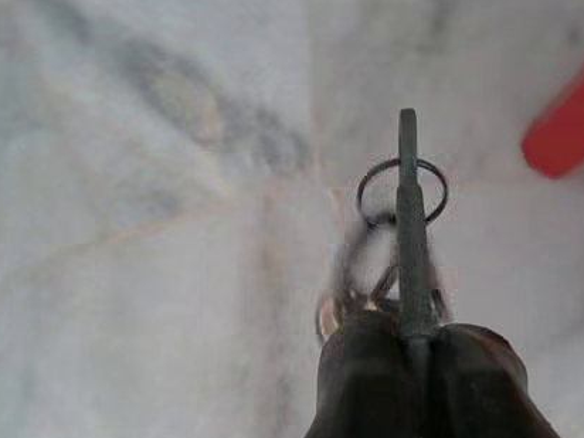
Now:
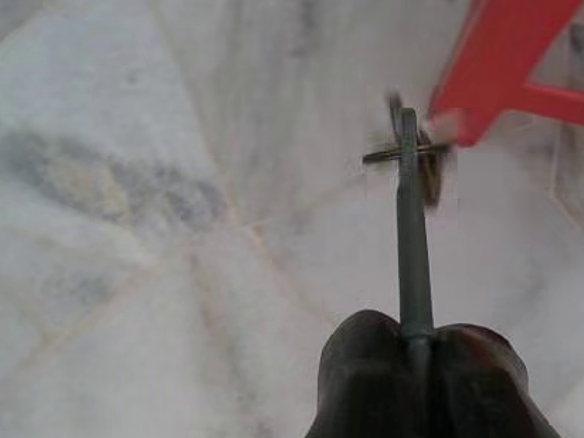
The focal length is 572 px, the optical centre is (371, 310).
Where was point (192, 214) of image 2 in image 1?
[278, 161]
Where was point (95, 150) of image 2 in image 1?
[207, 76]
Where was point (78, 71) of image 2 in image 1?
[214, 2]
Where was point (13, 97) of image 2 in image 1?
[147, 6]
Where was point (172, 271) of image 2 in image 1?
[244, 207]
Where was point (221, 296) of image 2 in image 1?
[284, 245]
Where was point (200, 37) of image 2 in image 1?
[335, 6]
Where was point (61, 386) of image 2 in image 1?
[104, 282]
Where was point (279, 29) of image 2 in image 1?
[410, 21]
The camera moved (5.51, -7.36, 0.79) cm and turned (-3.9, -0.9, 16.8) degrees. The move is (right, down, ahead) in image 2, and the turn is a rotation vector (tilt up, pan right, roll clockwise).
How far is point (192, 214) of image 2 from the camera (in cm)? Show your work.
Same point in image 1: (278, 161)
Lens distortion: small
Corrected for the turn = (278, 161) rotated by (3.9, 0.9, -16.8) degrees = (240, 152)
Shift in y = 152 - 214 = -62 px
Pixels from centre = 152 - 310 = -158 px
Depth = (focal length * move down - pixels from centre * move ahead) / shift = (572 * (-7.36) - (-158) * 0.79) / (-62) = (-4209.92 - (-124.82)) / (-62) = -4085.1 / (-62) = 65.9 cm
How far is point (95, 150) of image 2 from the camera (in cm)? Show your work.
Same point in image 1: (207, 76)
Lens distortion: small
Corrected for the turn = (207, 76) rotated by (3.9, 0.9, -16.8) degrees = (145, 89)
Shift in y = 89 - 150 = -61 px
Pixels from centre = 89 - 310 = -221 px
Depth = (focal length * move down - pixels from centre * move ahead) / shift = (572 * (-7.36) - (-221) * 0.79) / (-61) = (-4209.92 - (-174.59)) / (-61) = -4035.33 / (-61) = 66.2 cm
